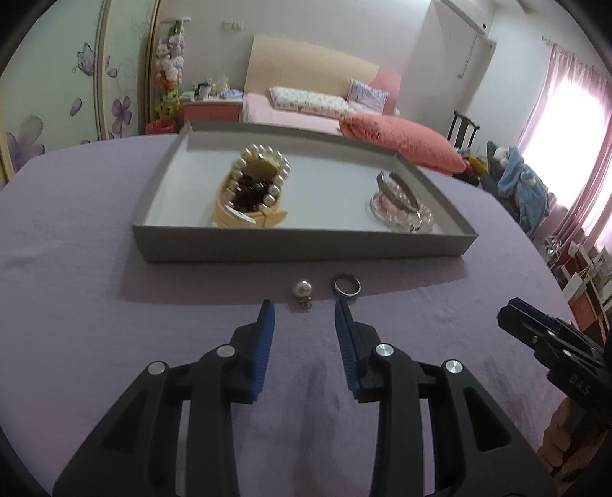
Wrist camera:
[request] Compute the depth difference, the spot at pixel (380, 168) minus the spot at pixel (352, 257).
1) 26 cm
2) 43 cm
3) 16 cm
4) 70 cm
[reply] 3
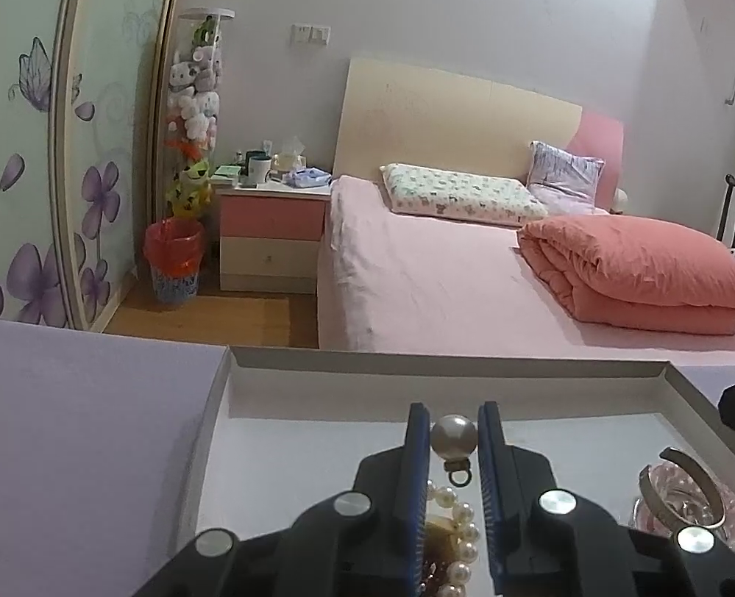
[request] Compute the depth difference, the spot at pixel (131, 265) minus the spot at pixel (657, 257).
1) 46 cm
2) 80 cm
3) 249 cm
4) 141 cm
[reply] 2
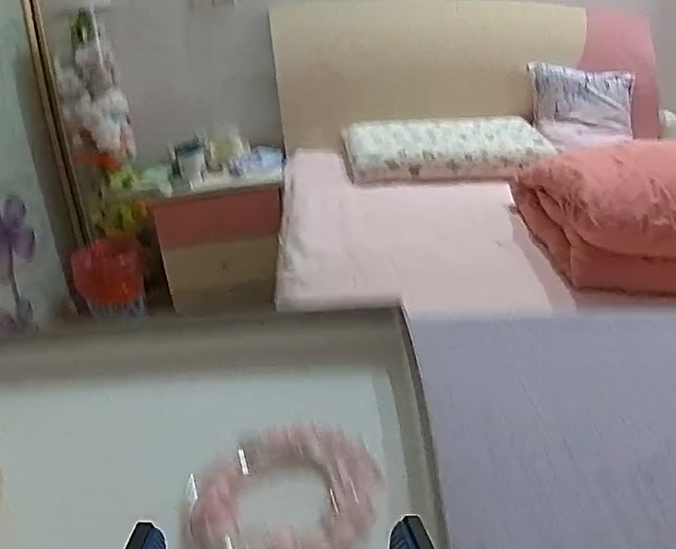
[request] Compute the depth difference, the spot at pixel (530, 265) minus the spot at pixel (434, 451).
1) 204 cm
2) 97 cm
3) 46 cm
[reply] 2
